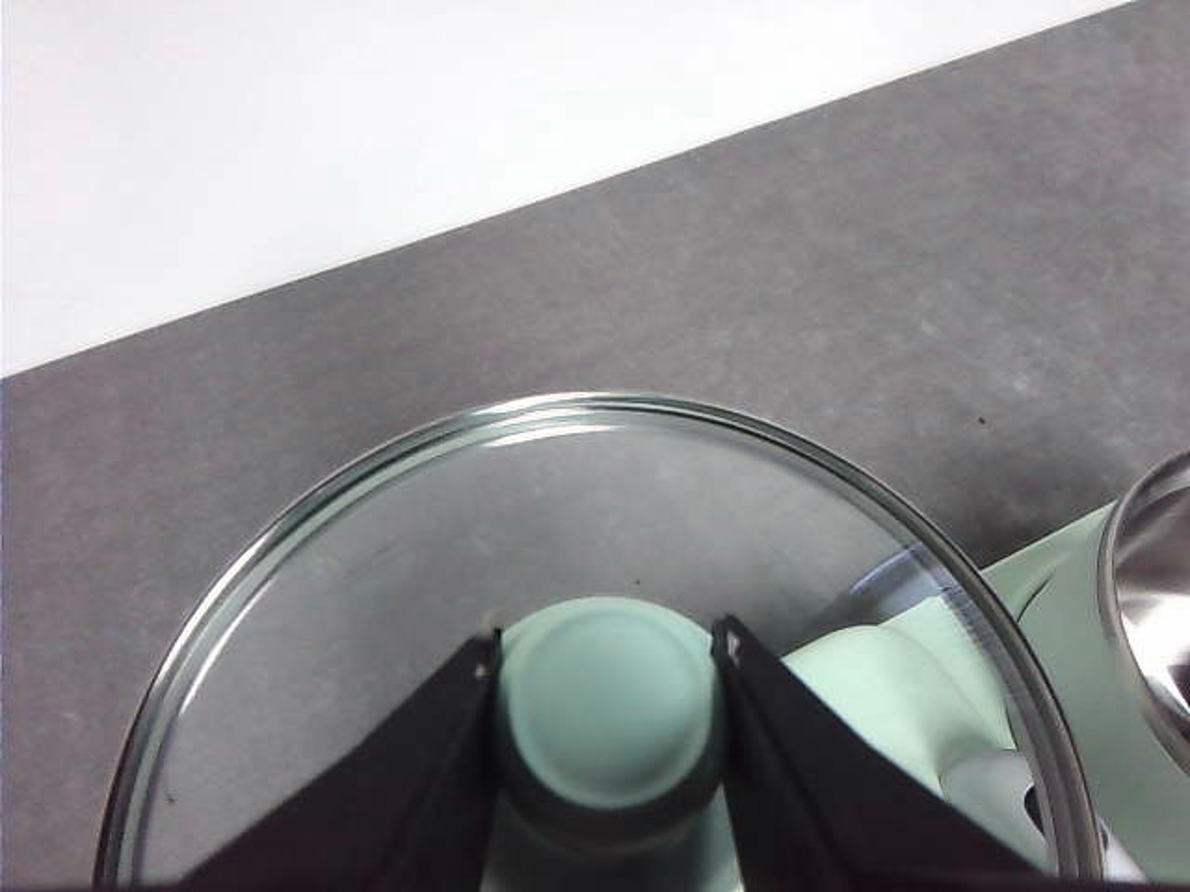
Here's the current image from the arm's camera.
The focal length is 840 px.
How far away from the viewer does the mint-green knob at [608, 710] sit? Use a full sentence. The depth of the mint-green knob at [608, 710] is 10 cm.
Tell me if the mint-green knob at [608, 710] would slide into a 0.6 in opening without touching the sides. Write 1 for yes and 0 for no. 0
